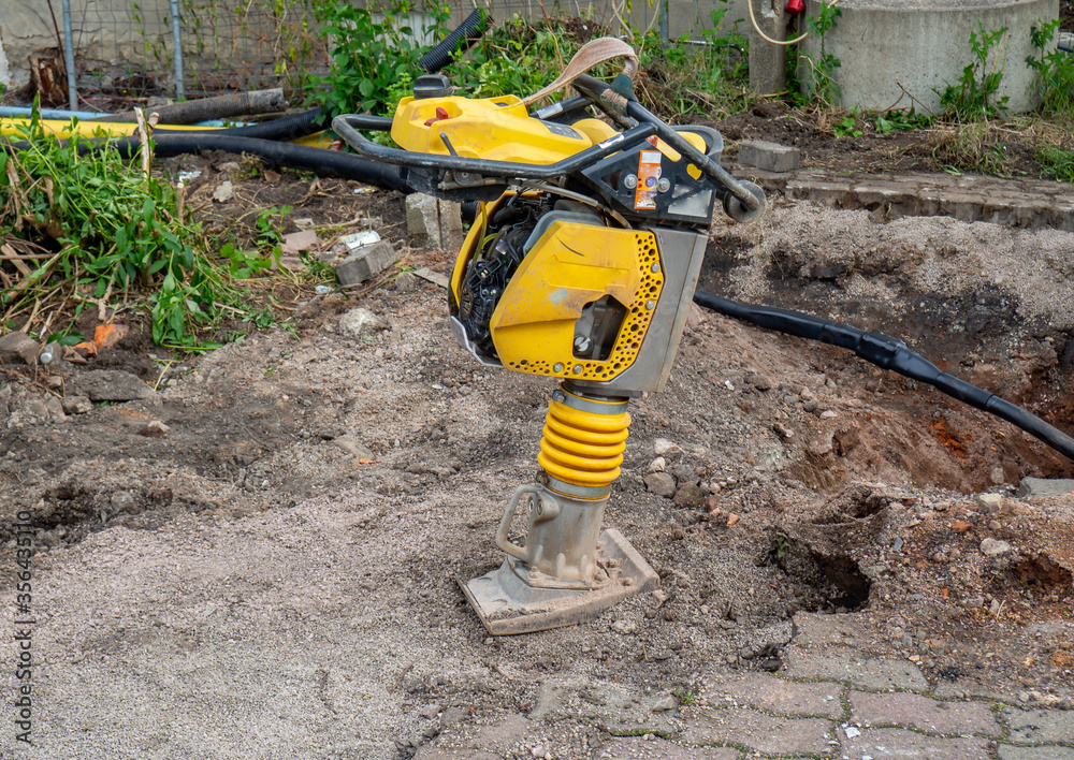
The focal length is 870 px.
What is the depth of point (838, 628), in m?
2.188
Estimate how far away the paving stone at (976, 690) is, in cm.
195.4
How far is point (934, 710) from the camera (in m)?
1.897
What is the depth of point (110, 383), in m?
3.441
